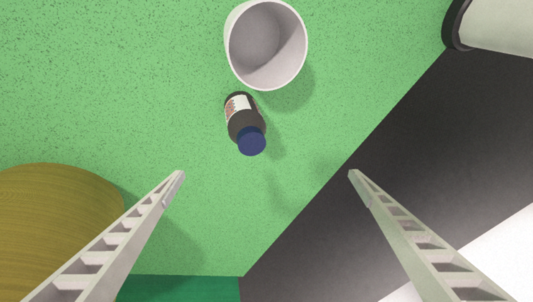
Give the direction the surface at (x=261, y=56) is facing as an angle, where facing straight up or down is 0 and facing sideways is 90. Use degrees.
0
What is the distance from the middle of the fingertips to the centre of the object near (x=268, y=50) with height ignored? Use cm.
5.5
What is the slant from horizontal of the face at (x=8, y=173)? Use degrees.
75
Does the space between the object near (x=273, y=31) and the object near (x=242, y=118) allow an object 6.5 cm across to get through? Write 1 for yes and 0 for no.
0
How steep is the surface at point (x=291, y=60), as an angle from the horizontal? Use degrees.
89
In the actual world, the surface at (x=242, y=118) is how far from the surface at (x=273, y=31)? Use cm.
10.9
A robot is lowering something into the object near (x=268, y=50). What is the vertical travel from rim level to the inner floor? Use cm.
7.4
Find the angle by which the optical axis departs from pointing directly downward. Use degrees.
38
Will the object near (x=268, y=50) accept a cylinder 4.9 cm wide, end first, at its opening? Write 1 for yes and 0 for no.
1
